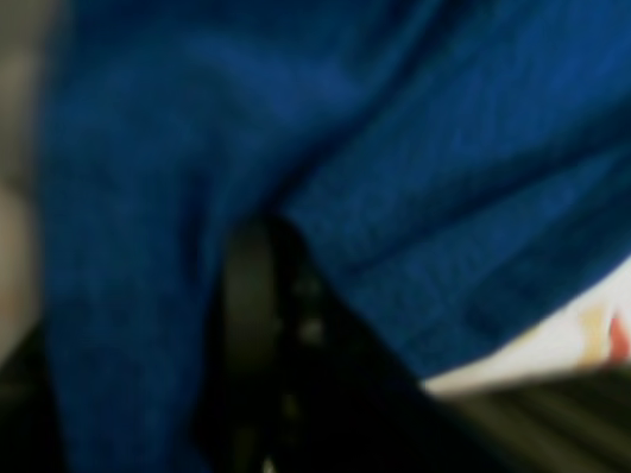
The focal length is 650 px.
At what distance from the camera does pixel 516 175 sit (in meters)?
0.143

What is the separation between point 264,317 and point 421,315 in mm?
46

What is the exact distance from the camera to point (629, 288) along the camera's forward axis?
17.1cm

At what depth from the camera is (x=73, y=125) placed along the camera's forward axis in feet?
0.296

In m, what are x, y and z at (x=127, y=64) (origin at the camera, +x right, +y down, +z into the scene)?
(-0.028, -0.025, 0.094)

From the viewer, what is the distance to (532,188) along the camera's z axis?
0.478ft

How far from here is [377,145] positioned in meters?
0.126

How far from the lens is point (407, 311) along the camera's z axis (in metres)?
0.133

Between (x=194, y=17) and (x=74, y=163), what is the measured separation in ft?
0.096

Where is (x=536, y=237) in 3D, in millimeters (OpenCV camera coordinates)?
(45, 1, 146)

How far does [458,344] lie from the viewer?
13.7cm

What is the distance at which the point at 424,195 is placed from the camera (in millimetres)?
132

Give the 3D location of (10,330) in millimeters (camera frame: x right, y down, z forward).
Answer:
(-48, 15, 96)

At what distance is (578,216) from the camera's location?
151mm

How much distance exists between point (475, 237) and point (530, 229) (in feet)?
0.045

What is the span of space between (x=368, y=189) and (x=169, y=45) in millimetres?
47
